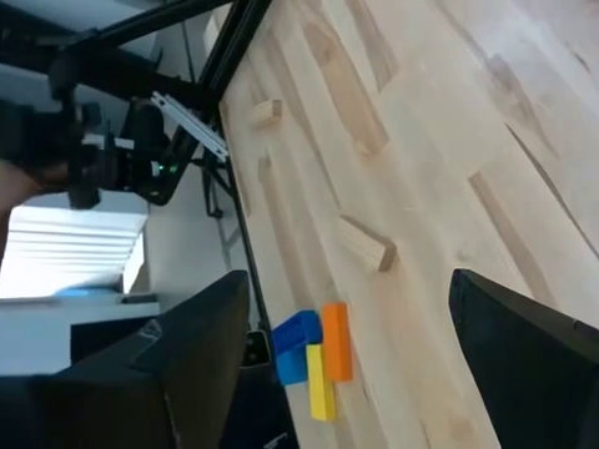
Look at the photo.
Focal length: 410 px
[request] Estimate how far pixel (483, 150) lies from pixel (238, 60) in the physical scene. In cm, please.
[reply] 48.2 cm.
[request] what depth is pixel (346, 283) at
In cm, please.
[reply] 40.2 cm.
[request] how far apart pixel (448, 283) and pixel (346, 283)
In cm, please.
[reply] 12.0 cm.
[request] Q: distance between pixel (141, 235) and pixel (157, 394) (cm)?
[reply] 445.4 cm.
[request] Tell me which of pixel (357, 220) and pixel (157, 394) sits nearer to the lens.
[reply] Pixel (157, 394).
